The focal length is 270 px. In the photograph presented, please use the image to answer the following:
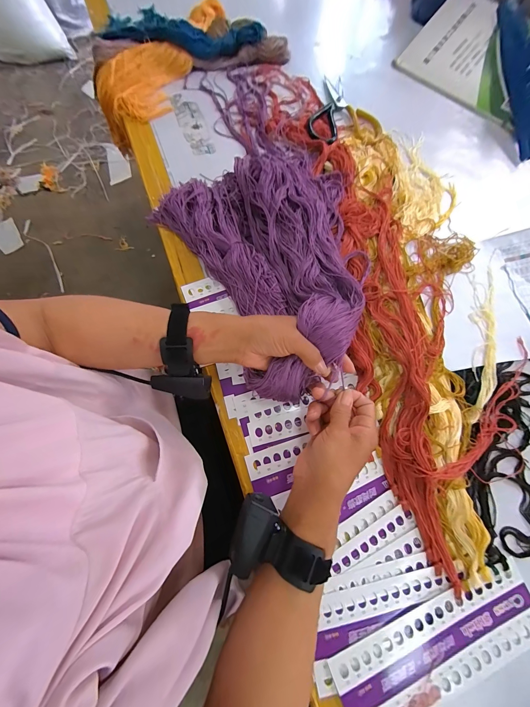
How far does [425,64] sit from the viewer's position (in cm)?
59.5

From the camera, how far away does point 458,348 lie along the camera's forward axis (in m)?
0.391

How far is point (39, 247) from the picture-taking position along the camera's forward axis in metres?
1.291

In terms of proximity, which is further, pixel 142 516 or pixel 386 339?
pixel 386 339

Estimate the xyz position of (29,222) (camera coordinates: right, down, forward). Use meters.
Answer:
(-1.180, -0.656, 1.356)

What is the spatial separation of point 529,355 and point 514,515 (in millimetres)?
222

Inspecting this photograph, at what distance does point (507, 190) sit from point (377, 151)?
10.18 inches

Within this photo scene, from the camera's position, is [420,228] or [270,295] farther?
[420,228]

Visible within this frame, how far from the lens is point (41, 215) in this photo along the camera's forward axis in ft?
4.573

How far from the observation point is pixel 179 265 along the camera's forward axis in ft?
1.436

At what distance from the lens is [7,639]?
0.366 feet

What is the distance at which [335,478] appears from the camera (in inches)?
10.34

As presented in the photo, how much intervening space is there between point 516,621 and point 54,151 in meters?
2.335

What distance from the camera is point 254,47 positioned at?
1.846 ft

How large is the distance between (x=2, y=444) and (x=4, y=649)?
103 millimetres

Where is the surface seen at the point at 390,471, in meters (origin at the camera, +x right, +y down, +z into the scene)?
(0.160, 0.151, 0.345)

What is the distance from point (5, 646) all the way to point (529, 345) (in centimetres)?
59.6

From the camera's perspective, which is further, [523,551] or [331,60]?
[331,60]

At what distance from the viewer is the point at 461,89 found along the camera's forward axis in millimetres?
580

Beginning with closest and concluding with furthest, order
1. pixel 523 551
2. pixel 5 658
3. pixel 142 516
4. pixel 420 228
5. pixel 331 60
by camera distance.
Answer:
pixel 5 658
pixel 142 516
pixel 523 551
pixel 420 228
pixel 331 60

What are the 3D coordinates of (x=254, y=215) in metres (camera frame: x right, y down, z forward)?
(-0.016, -0.213, 0.419)

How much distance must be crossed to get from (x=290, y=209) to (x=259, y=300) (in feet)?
0.485

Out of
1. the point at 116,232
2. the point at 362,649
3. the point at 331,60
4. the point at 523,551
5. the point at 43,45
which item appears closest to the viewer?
the point at 362,649
